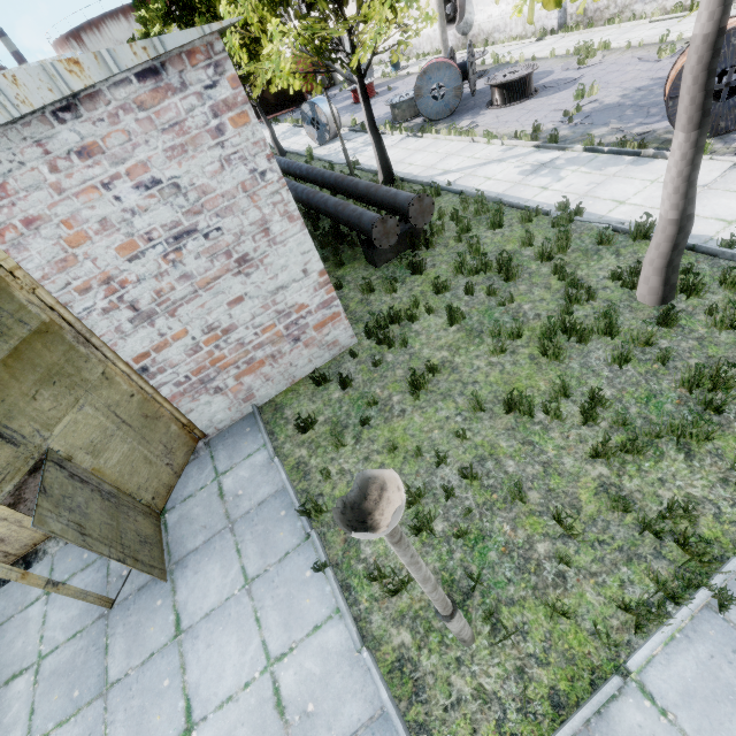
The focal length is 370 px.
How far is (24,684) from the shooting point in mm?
4902

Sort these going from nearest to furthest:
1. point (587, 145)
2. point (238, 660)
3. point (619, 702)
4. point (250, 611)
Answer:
point (619, 702) < point (238, 660) < point (250, 611) < point (587, 145)

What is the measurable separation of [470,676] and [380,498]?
126 inches

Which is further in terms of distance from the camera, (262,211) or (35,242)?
(262,211)

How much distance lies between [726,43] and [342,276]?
9.38 m

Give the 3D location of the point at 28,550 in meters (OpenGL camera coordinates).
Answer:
(-5.85, -3.14, -6.34)

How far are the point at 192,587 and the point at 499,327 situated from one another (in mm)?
6124

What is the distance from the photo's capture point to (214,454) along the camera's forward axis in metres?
6.70

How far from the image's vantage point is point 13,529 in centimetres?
602

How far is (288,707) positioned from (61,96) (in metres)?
6.74

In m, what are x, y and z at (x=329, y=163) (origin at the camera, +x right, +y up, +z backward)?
(-1.74, 9.20, -16.58)

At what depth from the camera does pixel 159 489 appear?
602cm

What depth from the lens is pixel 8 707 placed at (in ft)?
15.6

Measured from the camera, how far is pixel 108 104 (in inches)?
162

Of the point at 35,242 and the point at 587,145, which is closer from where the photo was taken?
the point at 35,242

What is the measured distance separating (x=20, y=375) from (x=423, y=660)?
560cm

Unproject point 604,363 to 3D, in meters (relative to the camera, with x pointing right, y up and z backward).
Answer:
(3.49, 0.06, -5.43)

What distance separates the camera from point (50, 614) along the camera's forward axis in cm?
551

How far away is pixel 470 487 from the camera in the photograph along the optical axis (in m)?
4.79

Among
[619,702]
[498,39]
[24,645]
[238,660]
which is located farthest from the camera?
[498,39]

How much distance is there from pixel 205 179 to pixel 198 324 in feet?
6.93

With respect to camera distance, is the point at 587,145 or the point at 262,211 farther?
the point at 587,145

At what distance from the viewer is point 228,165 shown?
4.96 meters
